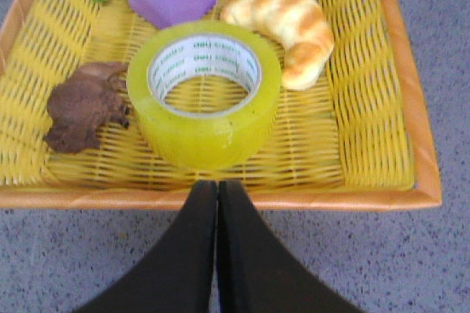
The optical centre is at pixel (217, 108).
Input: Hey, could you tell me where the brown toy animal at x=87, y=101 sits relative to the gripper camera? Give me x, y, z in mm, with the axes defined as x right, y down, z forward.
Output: (-94, -5, 302)
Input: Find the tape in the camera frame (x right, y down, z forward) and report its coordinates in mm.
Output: (0, 20, 269)
